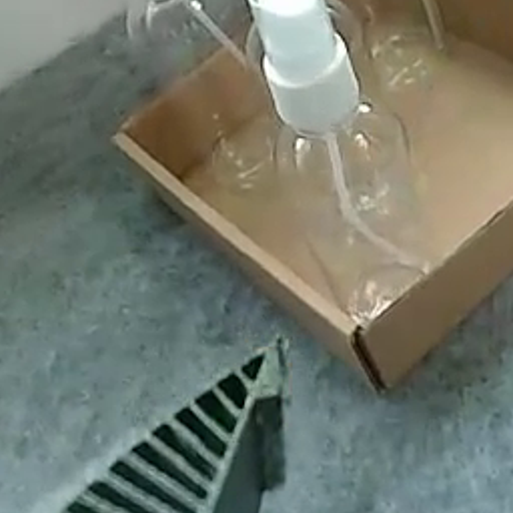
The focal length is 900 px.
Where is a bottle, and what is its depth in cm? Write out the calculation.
Pixel: (345, 175)
Opposite edges: (278, 161), (385, 111)
Span in the image = sqrt((385 - 278)^2 + (161 - 111)^2) = 118 px
Physical span: about 3.4 cm
Distance from the camera = focal length * physical span / span in the image = 900 * 3.4 / 118 = 25.9 cm
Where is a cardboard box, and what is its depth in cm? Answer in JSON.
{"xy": [511, 159], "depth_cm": 35.5}
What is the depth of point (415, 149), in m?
0.373
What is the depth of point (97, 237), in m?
0.396
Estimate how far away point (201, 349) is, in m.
0.344
